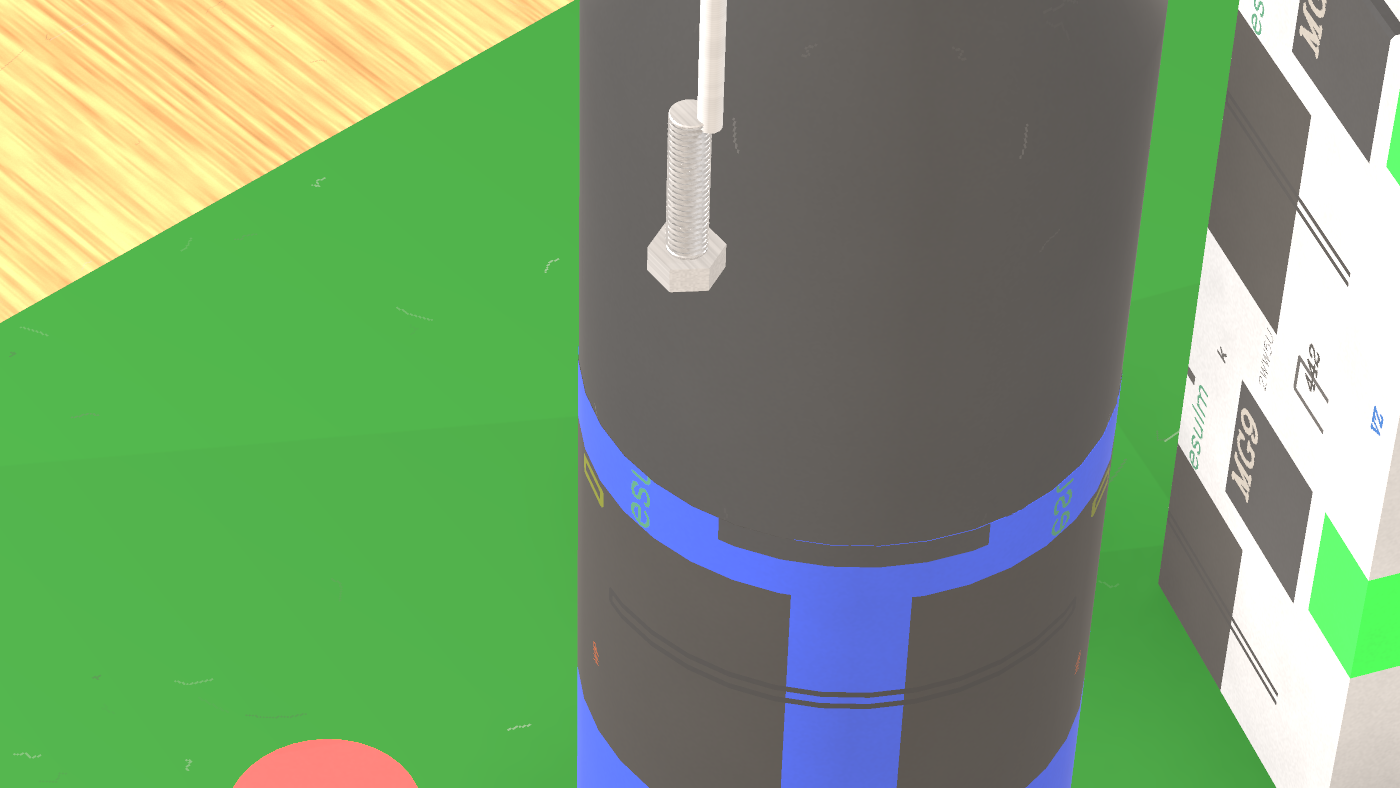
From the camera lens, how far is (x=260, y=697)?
0.85 m

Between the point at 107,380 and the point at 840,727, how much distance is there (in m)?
0.27

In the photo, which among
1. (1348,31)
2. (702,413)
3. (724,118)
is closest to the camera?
(724,118)

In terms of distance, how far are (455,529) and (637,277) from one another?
0.24 m

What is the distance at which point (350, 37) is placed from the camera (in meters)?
2.37

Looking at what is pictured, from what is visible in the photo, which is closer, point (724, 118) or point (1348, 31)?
point (724, 118)

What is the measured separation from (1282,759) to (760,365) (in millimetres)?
225

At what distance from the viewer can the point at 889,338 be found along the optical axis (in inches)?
25.17

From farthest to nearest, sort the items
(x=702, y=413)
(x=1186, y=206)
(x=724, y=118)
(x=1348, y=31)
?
(x=1186, y=206) > (x=1348, y=31) > (x=702, y=413) > (x=724, y=118)

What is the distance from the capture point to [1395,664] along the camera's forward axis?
0.79 m

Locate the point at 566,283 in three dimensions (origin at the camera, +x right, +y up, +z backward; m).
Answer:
(-0.029, 0.024, -0.939)

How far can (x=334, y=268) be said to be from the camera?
941 mm

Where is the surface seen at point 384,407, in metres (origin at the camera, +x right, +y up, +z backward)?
(-0.066, -0.003, -0.910)

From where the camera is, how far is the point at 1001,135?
0.62 metres

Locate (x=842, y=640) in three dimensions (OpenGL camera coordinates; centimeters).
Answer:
(2.3, -3.9, -68.5)

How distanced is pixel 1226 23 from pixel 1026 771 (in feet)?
1.06

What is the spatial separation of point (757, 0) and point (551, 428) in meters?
0.30

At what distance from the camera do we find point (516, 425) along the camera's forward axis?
907mm

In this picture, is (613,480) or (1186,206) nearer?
(613,480)

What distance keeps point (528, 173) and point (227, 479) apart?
0.372ft

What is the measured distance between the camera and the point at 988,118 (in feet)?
2.02

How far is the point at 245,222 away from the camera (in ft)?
3.12

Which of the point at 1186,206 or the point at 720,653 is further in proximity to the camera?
the point at 1186,206
